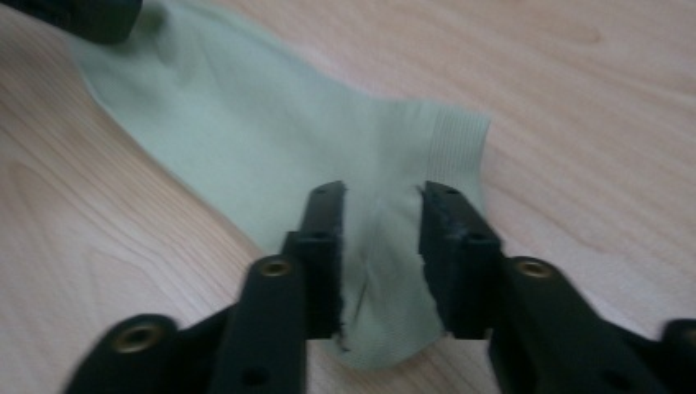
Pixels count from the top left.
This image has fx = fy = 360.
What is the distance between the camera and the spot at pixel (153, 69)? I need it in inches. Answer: 6.5 in
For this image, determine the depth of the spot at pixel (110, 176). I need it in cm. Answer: 15.1 cm
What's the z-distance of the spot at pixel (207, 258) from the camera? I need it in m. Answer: 0.136 m
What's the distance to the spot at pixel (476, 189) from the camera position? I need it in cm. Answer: 13.2 cm
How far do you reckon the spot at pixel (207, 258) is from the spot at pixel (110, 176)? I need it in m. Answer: 0.059 m
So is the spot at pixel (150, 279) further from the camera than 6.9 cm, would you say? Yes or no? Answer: yes
